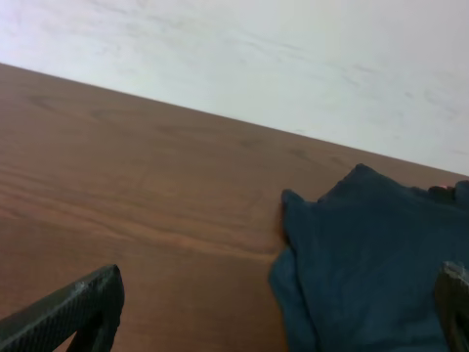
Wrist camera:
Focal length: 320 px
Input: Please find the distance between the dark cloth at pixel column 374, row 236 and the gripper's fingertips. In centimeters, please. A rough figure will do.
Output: 24 cm
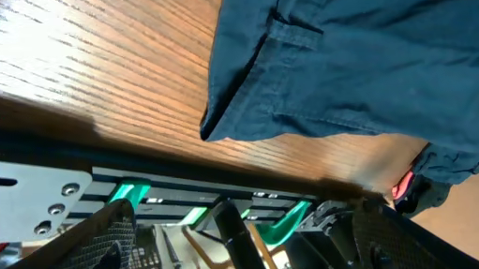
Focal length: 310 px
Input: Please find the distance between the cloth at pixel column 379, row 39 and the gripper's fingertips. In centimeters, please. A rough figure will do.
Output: 21 cm
